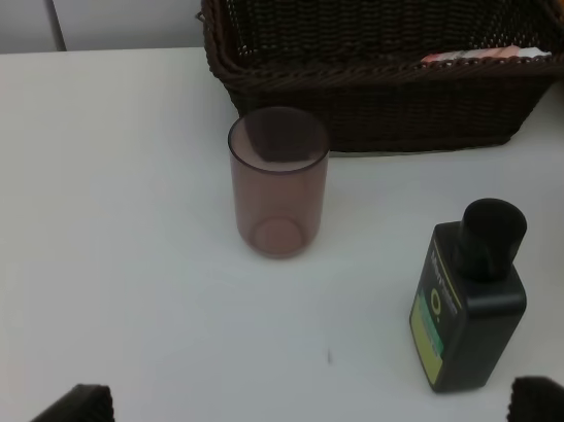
The range from the camera to the cup at x=278, y=180 is 40.2 centimeters.
The range from the camera to the dark basket at x=391, y=106 is 49.5 centimeters.
Edge to edge, the cup at x=278, y=180 spans 6.4 centimeters.
Measured along its longest side, the cup at x=278, y=180 is about 11.1 centimeters.
